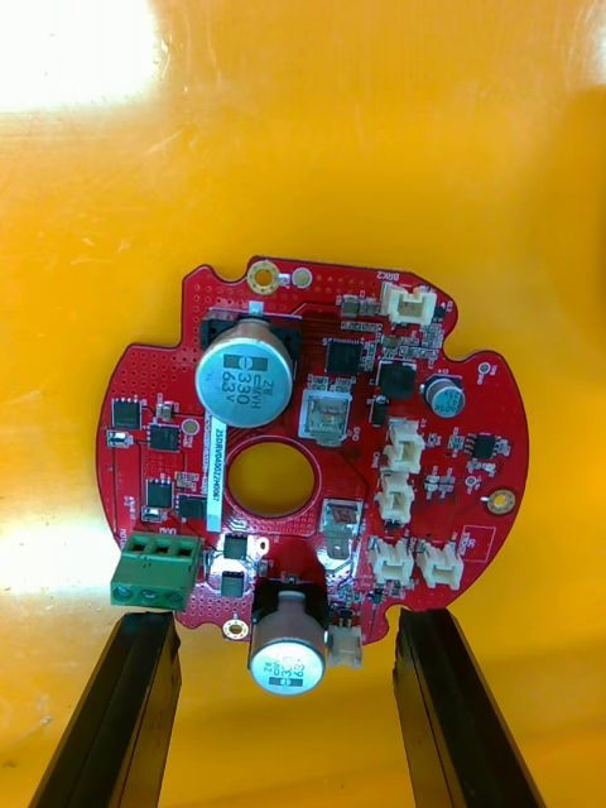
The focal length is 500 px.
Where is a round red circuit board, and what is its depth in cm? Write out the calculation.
Position in the image: (316, 453)
Edges: (147, 345), (477, 577)
Apparent span = √((477 − 147)² + (577 − 345)²) = 403 px
Physical span ≈ 9.0 cm
Distance from the camera = focal length × physical span ÷ apparent span = 500 × 9.0 ÷ 403 = 11.2 cm
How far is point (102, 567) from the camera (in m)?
0.12
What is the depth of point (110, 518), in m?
0.11
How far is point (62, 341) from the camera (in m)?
0.10
